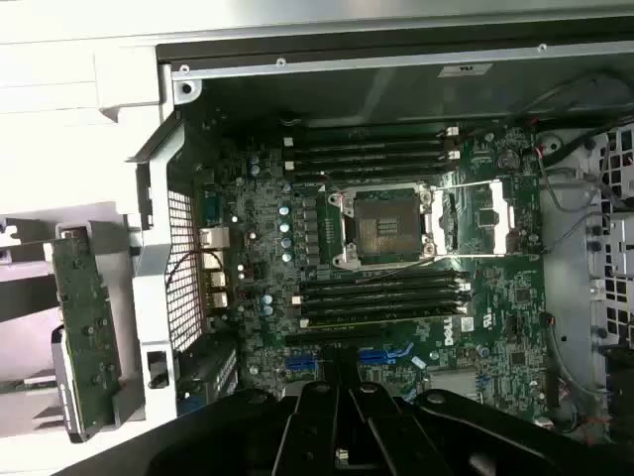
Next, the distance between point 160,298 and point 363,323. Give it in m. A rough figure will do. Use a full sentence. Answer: The distance of point 160,298 from point 363,323 is about 0.20 meters.
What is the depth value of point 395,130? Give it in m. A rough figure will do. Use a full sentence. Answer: The camera sees point 395,130 at a depth of 0.35 meters.
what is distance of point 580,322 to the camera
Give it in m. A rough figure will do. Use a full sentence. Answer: Measured from the camera, point 580,322 is 0.38 meters away.
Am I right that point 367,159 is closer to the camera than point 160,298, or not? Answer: No
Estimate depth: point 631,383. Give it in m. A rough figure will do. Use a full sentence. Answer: Judging by eye, point 631,383 is 0.30 meters from the camera.
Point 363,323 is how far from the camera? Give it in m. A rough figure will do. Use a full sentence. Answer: The photo places point 363,323 at a depth of 0.35 meters.
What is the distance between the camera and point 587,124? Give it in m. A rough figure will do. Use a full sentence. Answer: Along the camera's viewing axis, point 587,124 is 0.37 meters out.
